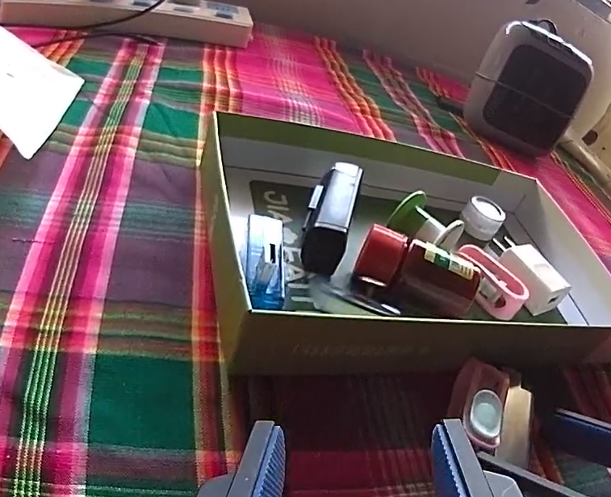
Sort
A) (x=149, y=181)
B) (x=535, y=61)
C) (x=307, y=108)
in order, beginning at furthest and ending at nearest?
1. (x=535, y=61)
2. (x=307, y=108)
3. (x=149, y=181)

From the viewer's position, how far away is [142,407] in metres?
0.161

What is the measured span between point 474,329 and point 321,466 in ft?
0.277

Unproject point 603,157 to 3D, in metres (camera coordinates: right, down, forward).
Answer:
(0.472, -0.160, 0.689)

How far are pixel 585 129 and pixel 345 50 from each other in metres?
0.407

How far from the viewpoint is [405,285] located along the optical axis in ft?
0.745

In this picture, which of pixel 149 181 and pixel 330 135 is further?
pixel 330 135

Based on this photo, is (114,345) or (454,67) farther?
(454,67)

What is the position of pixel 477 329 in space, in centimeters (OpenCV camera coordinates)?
(7.1, 3.3, 19.5)

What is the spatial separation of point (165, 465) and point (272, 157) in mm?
191

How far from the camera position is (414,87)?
1.825ft

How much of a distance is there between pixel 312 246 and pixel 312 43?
411mm

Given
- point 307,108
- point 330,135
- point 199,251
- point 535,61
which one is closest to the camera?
point 199,251

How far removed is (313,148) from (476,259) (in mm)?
116

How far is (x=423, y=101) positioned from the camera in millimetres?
529

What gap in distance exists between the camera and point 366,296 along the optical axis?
234 millimetres

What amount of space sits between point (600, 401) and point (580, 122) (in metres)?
0.591

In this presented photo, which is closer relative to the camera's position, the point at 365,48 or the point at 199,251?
the point at 199,251

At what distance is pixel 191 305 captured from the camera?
0.204 metres

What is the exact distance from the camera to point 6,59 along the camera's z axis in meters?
0.267

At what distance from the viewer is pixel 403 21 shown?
0.618 meters

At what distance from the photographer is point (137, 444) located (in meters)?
0.150

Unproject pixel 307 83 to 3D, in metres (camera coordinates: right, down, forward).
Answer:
(-0.001, -0.154, 0.448)
